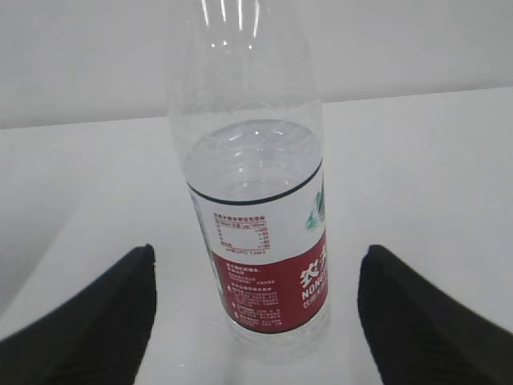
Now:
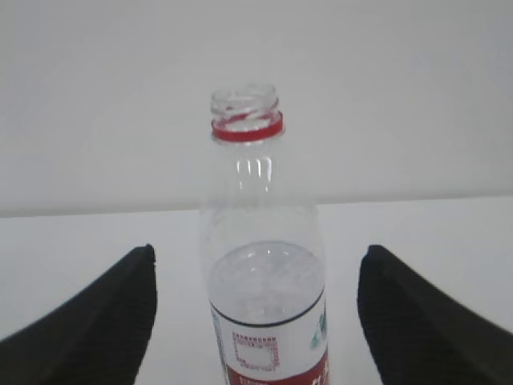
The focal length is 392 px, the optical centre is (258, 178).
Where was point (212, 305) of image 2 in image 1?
[191, 187]
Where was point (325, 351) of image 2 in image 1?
[323, 234]
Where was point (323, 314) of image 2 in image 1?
[320, 192]
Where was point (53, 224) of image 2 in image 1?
[31, 131]
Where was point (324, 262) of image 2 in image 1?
[322, 158]
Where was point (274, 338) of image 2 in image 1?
[263, 217]
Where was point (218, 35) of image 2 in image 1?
out of view
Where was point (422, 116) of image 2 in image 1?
out of view
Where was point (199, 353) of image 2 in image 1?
[190, 249]
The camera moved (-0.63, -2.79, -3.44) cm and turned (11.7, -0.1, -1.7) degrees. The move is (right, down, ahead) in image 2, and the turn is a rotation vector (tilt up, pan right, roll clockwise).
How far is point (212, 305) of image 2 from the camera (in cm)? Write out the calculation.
Match in image 1: (191, 187)
Lens distortion: small
Without the rotation = (191, 187) rotated by (-11.7, 0.1, 1.7) degrees = (189, 267)
Disparity in y = 267 - 305 = -38 px
Pixels from centre = 267 - 178 = 89 px
Depth = (focal length * move down - pixels from centre * move ahead) / disparity = (392 * (-2.79) - 89 * (-3.44)) / (-38) = (-1093.68 - (-306.16)) / (-38) = -787.52 / (-38) = 20.7 cm
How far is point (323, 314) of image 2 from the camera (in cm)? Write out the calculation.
Match in image 1: (320, 192)
Lens distortion: small
Without the rotation = (320, 192) rotated by (-11.7, 0.1, 1.7) degrees = (321, 276)
Disparity in y = 276 - 314 = -38 px
Pixels from centre = 276 - 178 = 98 px
Depth = (focal length * move down - pixels from centre * move ahead) / disparity = (392 * (-2.79) - 98 * (-3.44)) / (-38) = (-1093.68 - (-337.12)) / (-38) = -756.56 / (-38) = 19.9 cm
